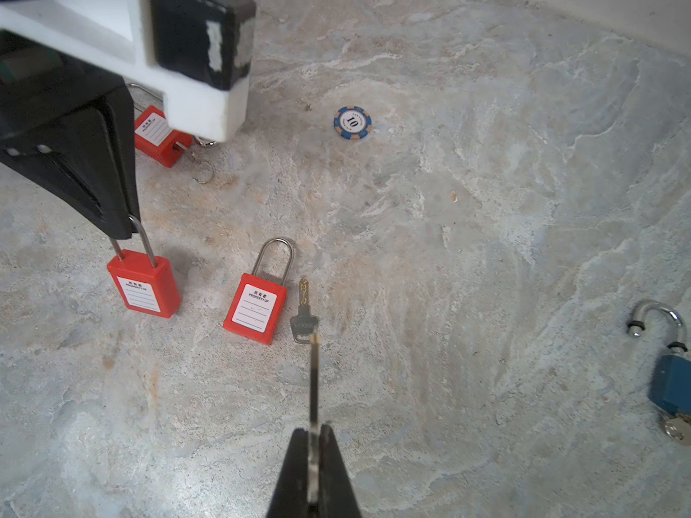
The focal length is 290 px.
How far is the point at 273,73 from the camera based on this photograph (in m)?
0.334

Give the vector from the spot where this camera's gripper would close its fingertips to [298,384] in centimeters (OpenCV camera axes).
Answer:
(-2.5, 3.9, 13.6)

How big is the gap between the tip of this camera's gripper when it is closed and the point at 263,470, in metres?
0.152

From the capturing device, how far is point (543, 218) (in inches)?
12.55

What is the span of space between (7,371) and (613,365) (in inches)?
19.74

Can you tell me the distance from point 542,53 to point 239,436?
511 millimetres

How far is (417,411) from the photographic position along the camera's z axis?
23.6 cm

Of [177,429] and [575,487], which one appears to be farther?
[575,487]

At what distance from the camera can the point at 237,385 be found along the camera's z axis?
218mm

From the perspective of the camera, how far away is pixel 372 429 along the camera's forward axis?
8.86 inches

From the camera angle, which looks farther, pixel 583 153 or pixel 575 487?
pixel 583 153

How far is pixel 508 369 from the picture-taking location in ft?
0.853

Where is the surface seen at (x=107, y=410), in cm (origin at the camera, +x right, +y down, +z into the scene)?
(-18.5, 10.9, 19.5)

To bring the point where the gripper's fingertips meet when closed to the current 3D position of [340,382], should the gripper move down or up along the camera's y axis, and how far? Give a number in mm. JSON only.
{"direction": "down", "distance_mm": 38}

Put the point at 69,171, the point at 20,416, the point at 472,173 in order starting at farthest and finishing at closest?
the point at 472,173 > the point at 20,416 > the point at 69,171

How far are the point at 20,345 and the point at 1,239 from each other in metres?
0.098

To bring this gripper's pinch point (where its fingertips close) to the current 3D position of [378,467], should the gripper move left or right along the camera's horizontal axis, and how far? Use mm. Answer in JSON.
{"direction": "right", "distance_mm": 38}

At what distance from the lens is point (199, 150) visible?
28.5 centimetres

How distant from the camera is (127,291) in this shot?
0.199m

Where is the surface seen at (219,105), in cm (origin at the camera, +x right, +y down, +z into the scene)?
(-5.0, -5.6, 11.2)

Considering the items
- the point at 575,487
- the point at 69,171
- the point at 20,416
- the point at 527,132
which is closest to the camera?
the point at 69,171

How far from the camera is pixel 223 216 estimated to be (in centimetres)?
26.5

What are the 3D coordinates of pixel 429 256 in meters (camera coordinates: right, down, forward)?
(0.075, -0.001, 0.285)

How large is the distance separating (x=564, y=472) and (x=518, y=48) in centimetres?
42.2

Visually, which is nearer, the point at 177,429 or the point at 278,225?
the point at 177,429

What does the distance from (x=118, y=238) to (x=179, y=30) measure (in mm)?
136

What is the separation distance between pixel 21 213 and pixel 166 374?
0.673 ft
